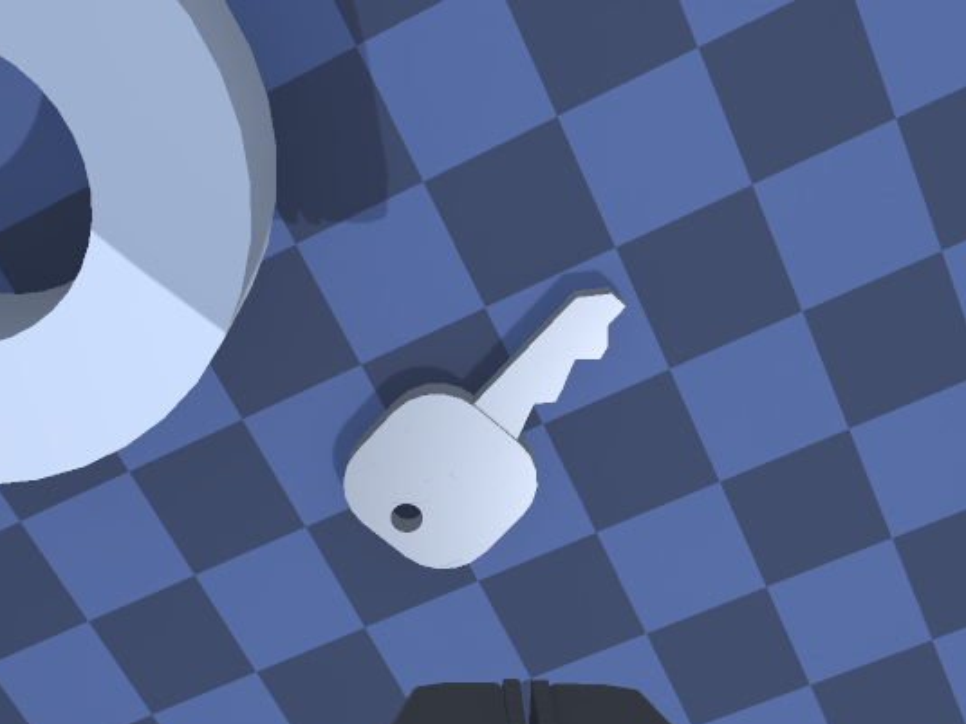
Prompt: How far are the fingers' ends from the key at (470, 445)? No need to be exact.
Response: roughly 5 centimeters

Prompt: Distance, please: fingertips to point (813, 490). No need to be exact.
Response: That's about 6 centimeters.

